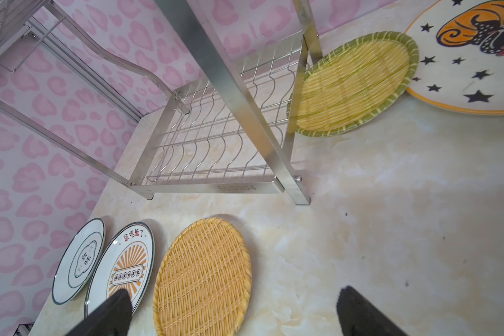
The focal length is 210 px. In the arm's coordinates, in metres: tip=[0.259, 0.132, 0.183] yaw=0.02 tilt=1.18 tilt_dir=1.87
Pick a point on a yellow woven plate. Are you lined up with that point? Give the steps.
Yellow woven plate: at (201, 290)
Where the gripper would land if it went straight down: (328, 325)
Gap right in the image ≈ -0.167 m
Gap up in the image ≈ 0.044 m
Image right, in the arm's axes = (cos(yaw), sin(yaw)) = (cos(0.02), sin(0.02)) = (1.000, 0.020)
Image up, in the arm's axes = (-sin(yaw), cos(yaw)) = (-0.020, 1.000)
Move = gap right × image right + gap up × image up = -0.167 × (1.000, 0.020) + 0.044 × (-0.020, 1.000) = (-0.168, 0.041) m
New position = tip + move = (0.259, 0.132) + (-0.168, 0.041) = (0.091, 0.173) m
Length of the move = √((-0.168)² + 0.041²) = 0.173 m
Lined up (within 0.02 m)? 0.173 ≥ 0.02, so no
